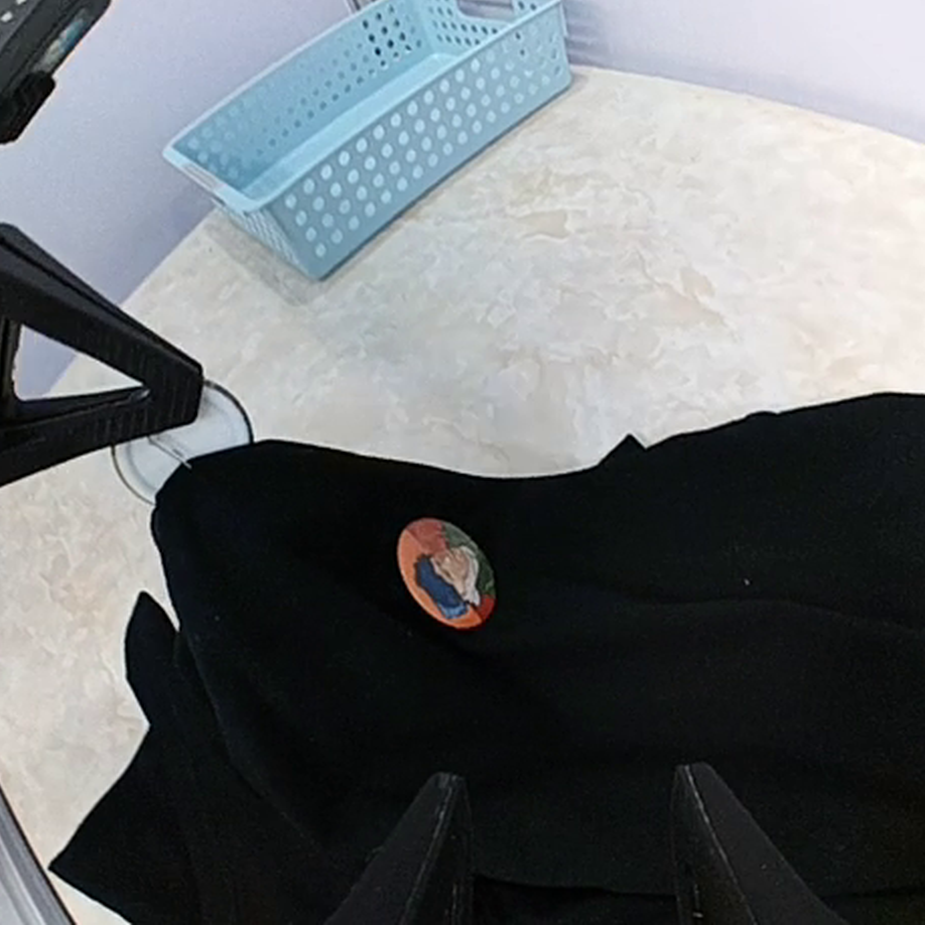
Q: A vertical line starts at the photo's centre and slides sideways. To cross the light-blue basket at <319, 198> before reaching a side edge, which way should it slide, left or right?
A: left
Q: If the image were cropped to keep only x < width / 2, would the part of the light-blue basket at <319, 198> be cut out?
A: no
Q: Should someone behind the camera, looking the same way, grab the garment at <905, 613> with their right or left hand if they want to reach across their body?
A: left
